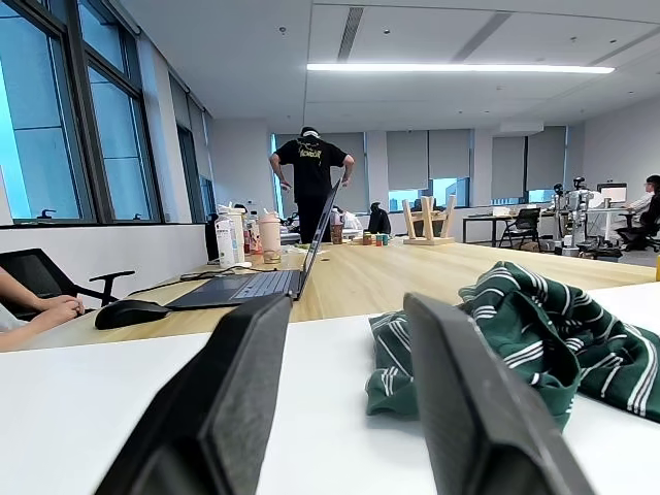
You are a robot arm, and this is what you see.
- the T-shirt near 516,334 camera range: 215 millimetres
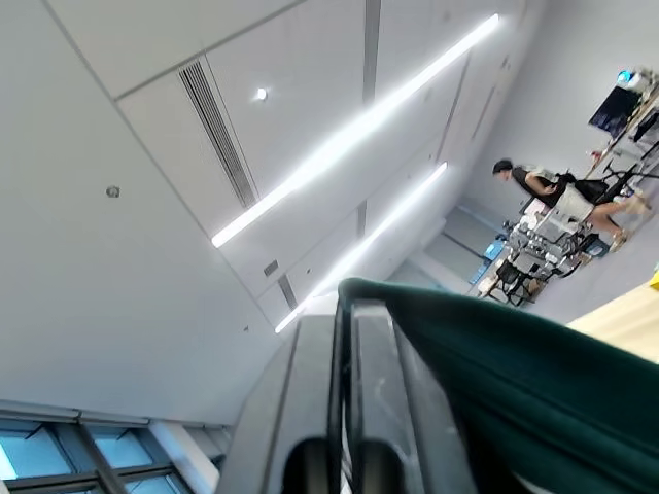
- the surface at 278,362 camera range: 72 millimetres
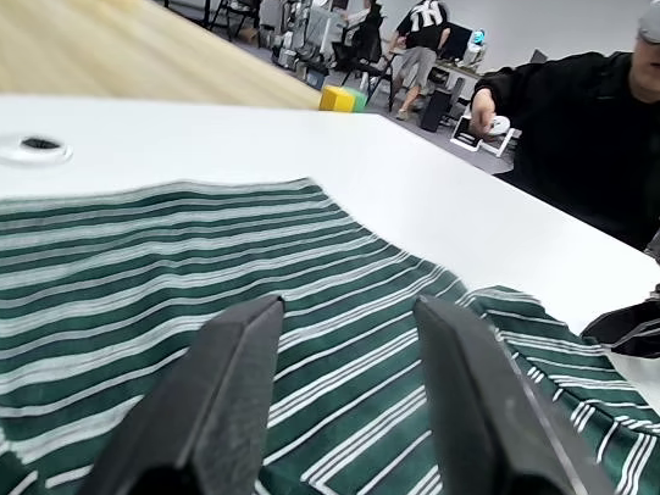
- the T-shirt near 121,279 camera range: 218 millimetres
